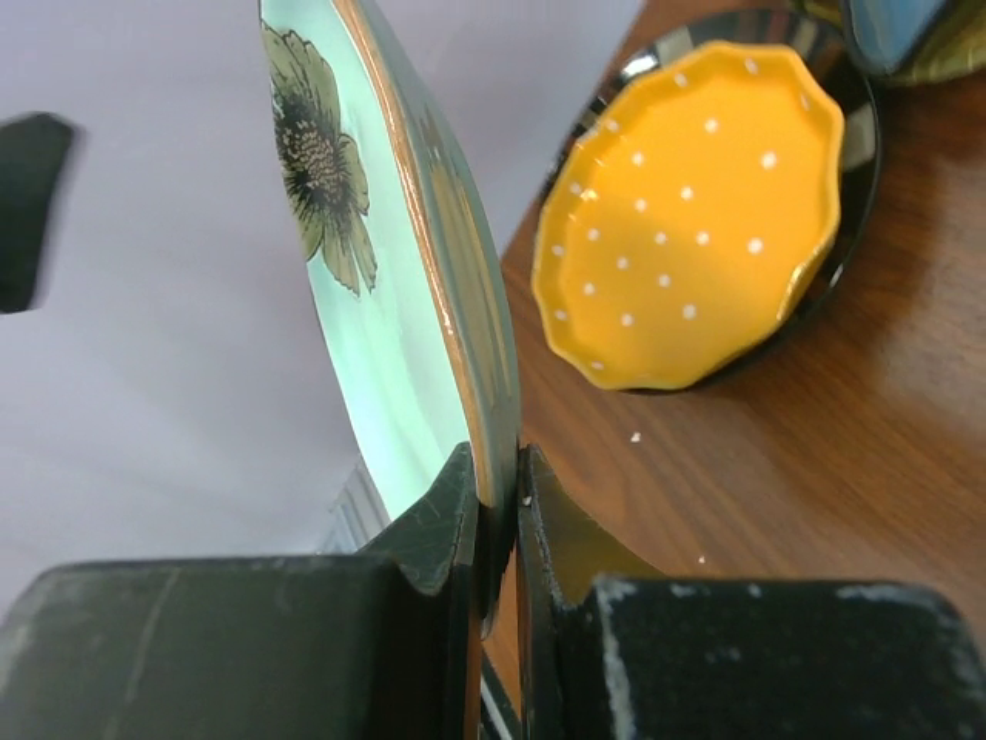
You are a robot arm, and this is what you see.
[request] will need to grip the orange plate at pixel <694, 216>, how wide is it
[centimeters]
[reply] 18.6 centimeters.
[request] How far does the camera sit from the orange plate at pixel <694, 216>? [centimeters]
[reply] 33.1 centimeters.
